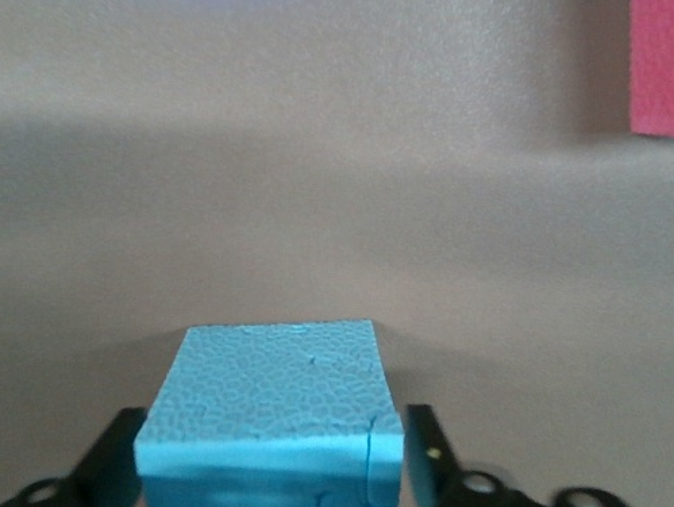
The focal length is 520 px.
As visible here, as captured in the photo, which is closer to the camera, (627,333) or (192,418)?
(192,418)

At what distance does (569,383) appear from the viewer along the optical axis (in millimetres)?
181

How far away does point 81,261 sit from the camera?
0.528 feet

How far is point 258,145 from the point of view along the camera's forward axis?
0.503ft

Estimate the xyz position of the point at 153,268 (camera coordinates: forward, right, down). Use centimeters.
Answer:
(16.2, -5.8, 0.5)

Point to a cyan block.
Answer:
[269, 404]

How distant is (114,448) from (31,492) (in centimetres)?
2.3

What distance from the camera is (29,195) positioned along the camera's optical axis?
0.507 feet

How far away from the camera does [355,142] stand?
0.507ft

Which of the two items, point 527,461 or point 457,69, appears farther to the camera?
point 527,461

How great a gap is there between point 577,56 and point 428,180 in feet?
0.182

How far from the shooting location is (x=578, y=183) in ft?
0.533

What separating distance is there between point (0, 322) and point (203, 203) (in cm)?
7.9

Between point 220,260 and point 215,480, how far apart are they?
0.223 ft

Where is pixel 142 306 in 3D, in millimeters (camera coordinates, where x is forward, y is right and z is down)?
(166, -63, 17)

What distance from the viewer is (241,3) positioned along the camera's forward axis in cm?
14.2

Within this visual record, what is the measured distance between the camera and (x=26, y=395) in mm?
173
